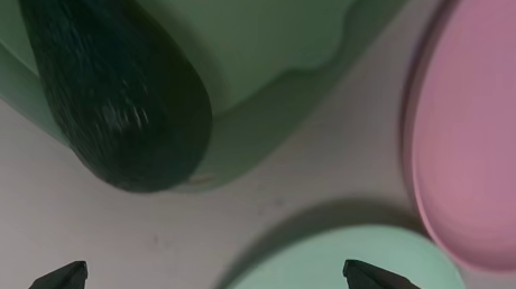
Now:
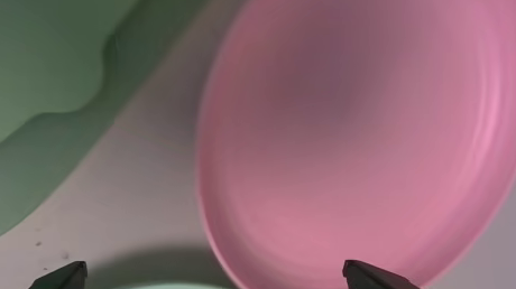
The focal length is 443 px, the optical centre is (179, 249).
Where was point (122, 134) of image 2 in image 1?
[348, 90]
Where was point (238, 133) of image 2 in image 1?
[442, 93]
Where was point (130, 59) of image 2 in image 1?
[365, 23]
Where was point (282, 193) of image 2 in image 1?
[471, 149]
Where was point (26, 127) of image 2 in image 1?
[273, 80]
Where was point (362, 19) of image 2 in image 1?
out of view
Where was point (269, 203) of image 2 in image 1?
[460, 158]
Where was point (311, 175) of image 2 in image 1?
[498, 134]
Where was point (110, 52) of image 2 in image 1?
[351, 15]
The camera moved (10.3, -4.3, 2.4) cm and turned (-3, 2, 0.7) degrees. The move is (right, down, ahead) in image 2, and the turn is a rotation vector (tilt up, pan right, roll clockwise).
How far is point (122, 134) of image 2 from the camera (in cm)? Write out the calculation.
Same point in image 1: (348, 90)
Lens distortion: small
Without the rotation = (348, 90) rotated by (3, -2, -0.7) degrees = (332, 64)
Disparity in x = 332 − 122 = 210 px
Pixels from centre = 332 − 179 = 153 px
Depth = (focal length × move right − pixels from centre × move ahead) ÷ disparity = (443 × 10.3 − 153 × 2.4) ÷ 210 = (4562.9 − 367.2) ÷ 210 = 4195.7 ÷ 210 = 20.0 cm
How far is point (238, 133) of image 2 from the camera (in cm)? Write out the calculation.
Same point in image 1: (442, 93)
Lens distortion: small
Without the rotation = (442, 93) rotated by (3, -2, -0.7) degrees = (424, 67)
Disparity in x = 424 − 238 = 186 px
Pixels from centre = 424 − 179 = 245 px
Depth = (focal length × move right − pixels from centre × move ahead) ÷ disparity = (443 × 10.3 − 245 × 2.4) ÷ 186 = (4562.9 − 588) ÷ 186 = 3974.9 ÷ 186 = 21.4 cm
